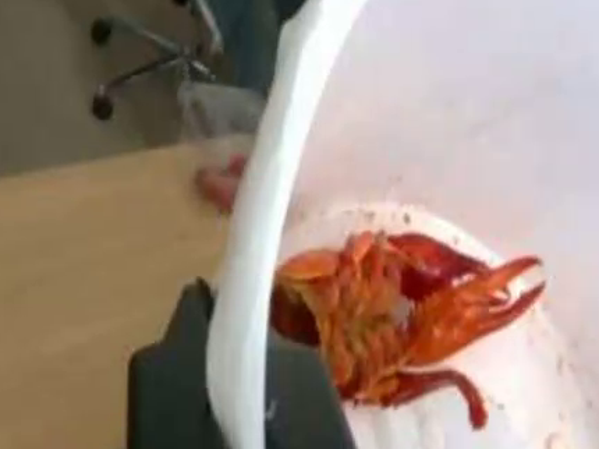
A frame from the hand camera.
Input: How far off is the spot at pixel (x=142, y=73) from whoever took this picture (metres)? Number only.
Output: 2.4
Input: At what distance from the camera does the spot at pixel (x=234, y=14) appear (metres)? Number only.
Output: 1.9
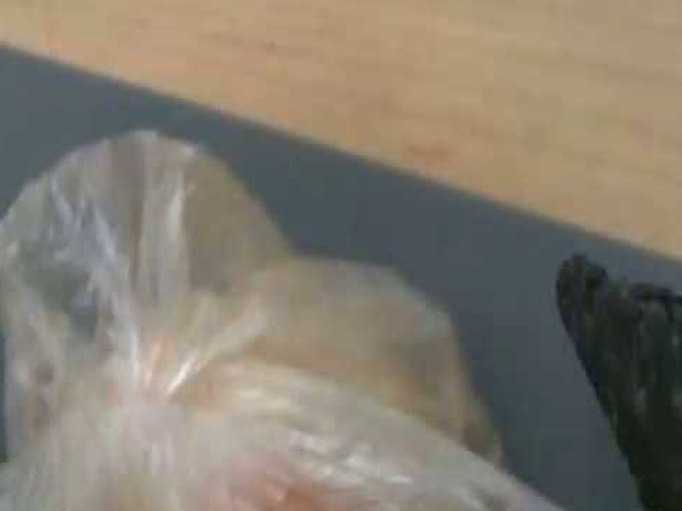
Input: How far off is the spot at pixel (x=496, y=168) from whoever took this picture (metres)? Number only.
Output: 0.2
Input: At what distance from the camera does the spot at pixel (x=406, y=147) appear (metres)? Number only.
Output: 0.2
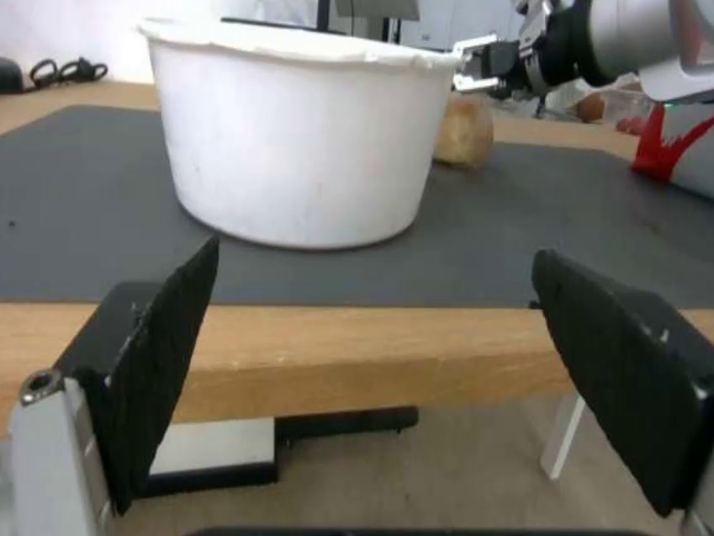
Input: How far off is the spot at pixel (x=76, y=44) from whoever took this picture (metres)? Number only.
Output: 0.7
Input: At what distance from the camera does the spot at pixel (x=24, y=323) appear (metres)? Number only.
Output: 0.2
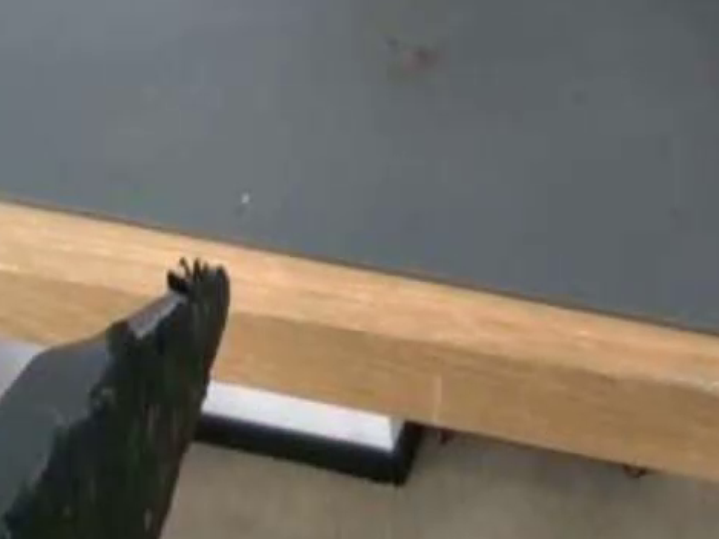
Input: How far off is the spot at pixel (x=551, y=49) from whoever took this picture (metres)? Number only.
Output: 0.3
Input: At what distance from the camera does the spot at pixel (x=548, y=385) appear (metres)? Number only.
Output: 0.2
